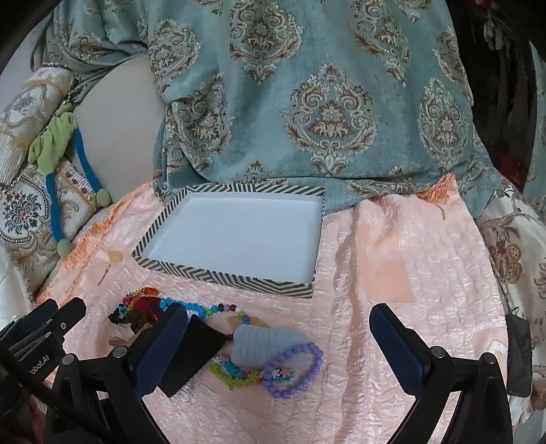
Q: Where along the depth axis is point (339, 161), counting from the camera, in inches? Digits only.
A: 17.9
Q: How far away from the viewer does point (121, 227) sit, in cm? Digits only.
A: 46.7
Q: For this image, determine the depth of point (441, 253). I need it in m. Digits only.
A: 0.298
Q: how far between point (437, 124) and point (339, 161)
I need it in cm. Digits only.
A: 28.8
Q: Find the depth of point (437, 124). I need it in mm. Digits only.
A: 378
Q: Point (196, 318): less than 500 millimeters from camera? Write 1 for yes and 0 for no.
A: 1
